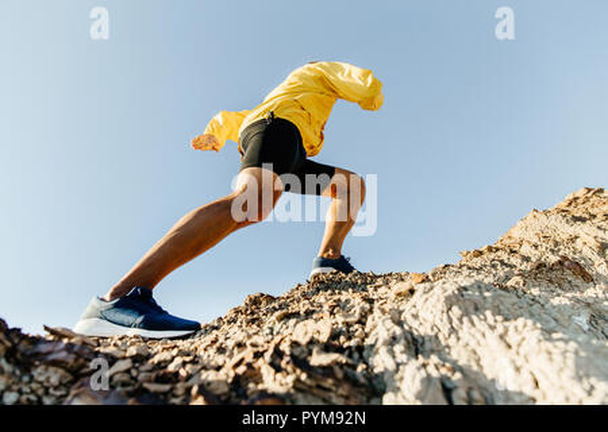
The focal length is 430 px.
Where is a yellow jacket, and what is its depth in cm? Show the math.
Position in the image: (306, 101)
Endpoints: (204, 132), (377, 78)
Size in pixels = √((377 − 204)² + (132 − 78)²) = 181 px
Actual size ≈ 67.7 cm
Depth = focal length × actual size ÷ size in pixels = 430 × 67.7 ÷ 181 = 160.8 cm
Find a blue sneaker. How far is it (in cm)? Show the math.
Position in the image: (131, 317)
Endpoints: (81, 316), (199, 324)
Size in pixels = √((199 − 81)² + (324 − 316)²) = 118 px
Actual size ≈ 30.5 cm
Depth = focal length × actual size ÷ size in pixels = 430 × 30.5 ÷ 118 = 111.1 cm
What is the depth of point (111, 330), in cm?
111.7
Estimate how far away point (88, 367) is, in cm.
84.6
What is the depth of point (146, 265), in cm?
114.9
